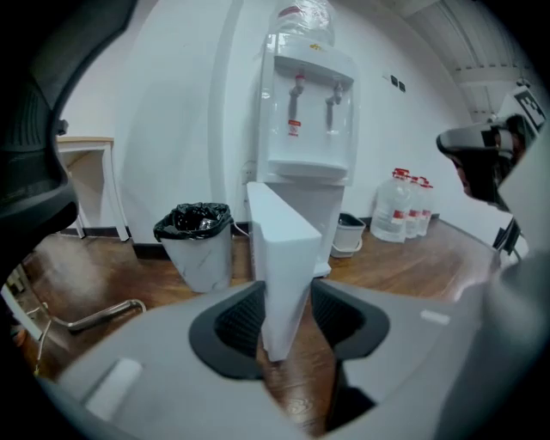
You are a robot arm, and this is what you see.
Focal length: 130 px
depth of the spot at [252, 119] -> Roughly 23.4 inches from the viewpoint.
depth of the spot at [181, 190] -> Roughly 17.5 inches from the viewpoint.
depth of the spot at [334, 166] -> Roughly 12.3 inches from the viewpoint.
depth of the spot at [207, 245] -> Roughly 13.1 inches from the viewpoint.
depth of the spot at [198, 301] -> Roughly 2.7 inches from the viewpoint.
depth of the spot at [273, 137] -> Roughly 11.6 inches from the viewpoint.
